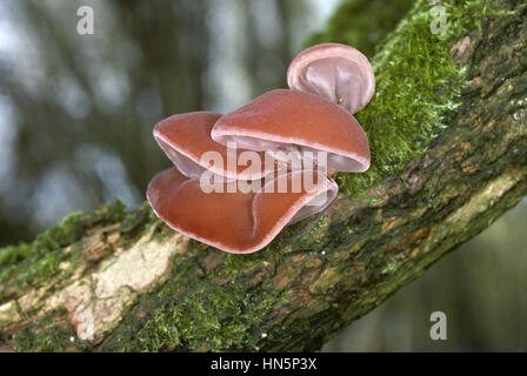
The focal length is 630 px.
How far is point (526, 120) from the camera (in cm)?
17.4
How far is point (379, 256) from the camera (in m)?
0.180
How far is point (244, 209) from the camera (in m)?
0.175
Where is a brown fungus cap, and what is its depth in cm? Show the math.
Pixel: (237, 208)
Endpoints: (154, 210), (331, 201)
Span in the image = √((331 − 154)² + (210 − 201)²) = 177 px
True span ≈ 4.8 cm
Distance = focal length × true span / span in the image = 630 × 4.8 / 177 = 17.1 cm
